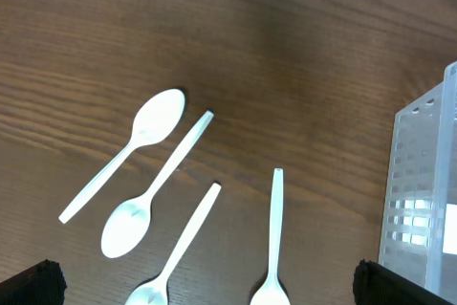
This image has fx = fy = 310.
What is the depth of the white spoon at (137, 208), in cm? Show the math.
True size ≈ 14.7 cm
Edge pixels: (107, 255), (192, 127)
Size in the image = √((192 - 107)² + (255 - 127)²) = 154 px
Distance = focal length × true size / size in the image = 310 × 14.7 / 154 = 29.6 cm
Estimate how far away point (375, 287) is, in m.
0.083
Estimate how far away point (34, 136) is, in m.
0.308
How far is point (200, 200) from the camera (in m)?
0.296
